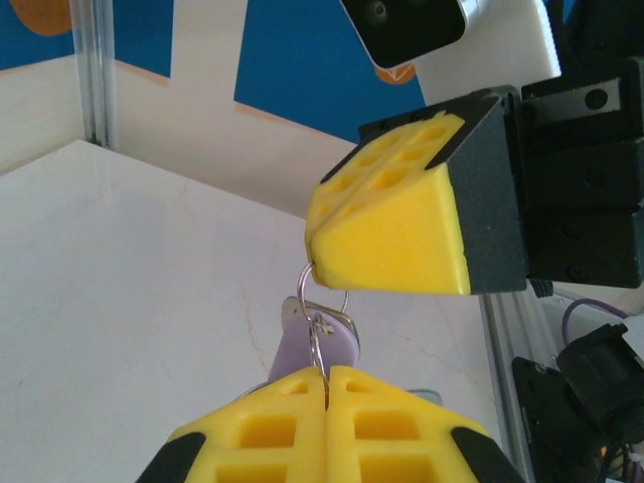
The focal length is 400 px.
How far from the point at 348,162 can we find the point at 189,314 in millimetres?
366

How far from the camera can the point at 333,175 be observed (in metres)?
0.13

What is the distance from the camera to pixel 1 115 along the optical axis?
531 mm

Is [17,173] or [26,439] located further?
[17,173]

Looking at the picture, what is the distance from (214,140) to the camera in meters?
0.69

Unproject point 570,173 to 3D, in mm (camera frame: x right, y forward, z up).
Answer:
(78, 124, 21)

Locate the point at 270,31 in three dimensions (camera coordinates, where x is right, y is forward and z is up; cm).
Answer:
(-7.7, 57.5, 30.6)

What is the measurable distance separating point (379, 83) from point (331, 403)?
577 mm

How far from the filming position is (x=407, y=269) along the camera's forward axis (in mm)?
100

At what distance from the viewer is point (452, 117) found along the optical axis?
0.394 feet

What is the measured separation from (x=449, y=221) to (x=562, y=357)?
39.0 cm

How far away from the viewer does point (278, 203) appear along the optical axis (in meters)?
0.73

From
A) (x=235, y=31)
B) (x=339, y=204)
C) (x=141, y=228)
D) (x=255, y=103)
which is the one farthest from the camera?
(x=255, y=103)

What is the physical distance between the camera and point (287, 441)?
0.07 metres

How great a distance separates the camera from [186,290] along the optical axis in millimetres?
473

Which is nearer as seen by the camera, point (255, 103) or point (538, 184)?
point (538, 184)

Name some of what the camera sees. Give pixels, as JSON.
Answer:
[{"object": "thin silver keyring", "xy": [305, 287]}]

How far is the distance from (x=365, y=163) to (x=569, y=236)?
70 millimetres
